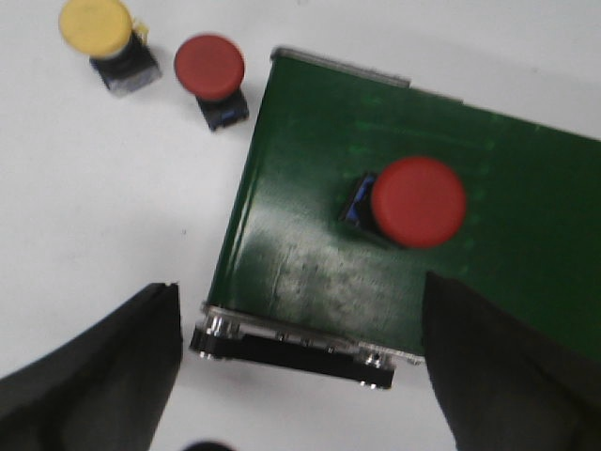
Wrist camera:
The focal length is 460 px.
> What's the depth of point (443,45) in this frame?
34 cm.
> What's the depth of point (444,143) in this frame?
26 cm.
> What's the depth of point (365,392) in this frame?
31 cm.
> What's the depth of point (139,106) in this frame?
32 cm.
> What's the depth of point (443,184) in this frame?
20 cm.
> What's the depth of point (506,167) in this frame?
26 cm.
